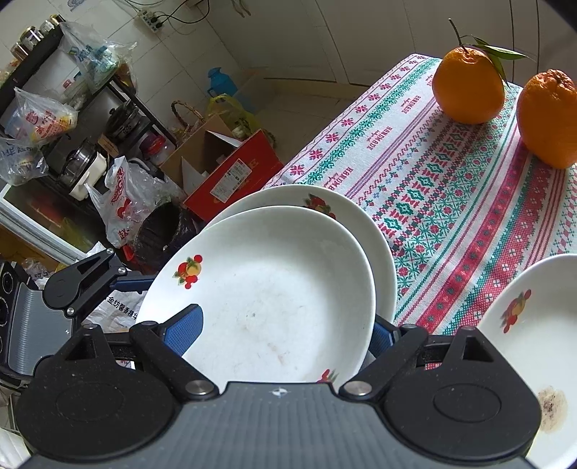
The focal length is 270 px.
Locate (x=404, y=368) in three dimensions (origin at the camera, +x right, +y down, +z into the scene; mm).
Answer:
(37, 35, 67)

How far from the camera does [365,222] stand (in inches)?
6.87

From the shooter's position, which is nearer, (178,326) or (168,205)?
(178,326)

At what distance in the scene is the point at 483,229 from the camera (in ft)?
0.535

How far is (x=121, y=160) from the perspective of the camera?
0.910 metres

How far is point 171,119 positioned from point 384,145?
154.9 centimetres

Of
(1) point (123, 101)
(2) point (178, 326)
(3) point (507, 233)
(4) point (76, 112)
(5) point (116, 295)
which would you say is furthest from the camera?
(1) point (123, 101)

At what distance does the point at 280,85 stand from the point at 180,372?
1685 millimetres

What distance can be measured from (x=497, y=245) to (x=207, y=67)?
1.759 metres

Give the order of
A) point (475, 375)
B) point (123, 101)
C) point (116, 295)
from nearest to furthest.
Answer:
1. point (475, 375)
2. point (116, 295)
3. point (123, 101)

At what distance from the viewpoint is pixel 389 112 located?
0.255 metres

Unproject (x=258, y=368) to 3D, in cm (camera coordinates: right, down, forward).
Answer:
(-1.3, 7.5, 15.5)

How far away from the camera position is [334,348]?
0.435ft

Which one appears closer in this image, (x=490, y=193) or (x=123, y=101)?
(x=490, y=193)

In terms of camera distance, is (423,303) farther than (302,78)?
No

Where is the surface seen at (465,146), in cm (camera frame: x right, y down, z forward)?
(17.8, -9.7, 19.9)

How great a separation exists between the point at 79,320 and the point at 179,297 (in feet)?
0.329

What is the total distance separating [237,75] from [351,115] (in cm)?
159.7

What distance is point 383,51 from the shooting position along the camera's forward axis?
0.778 metres

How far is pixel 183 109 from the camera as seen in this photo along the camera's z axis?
1347mm

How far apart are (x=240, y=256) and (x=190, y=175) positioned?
2.562 feet

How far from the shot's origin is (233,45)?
1.304m

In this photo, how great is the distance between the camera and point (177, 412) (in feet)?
0.158
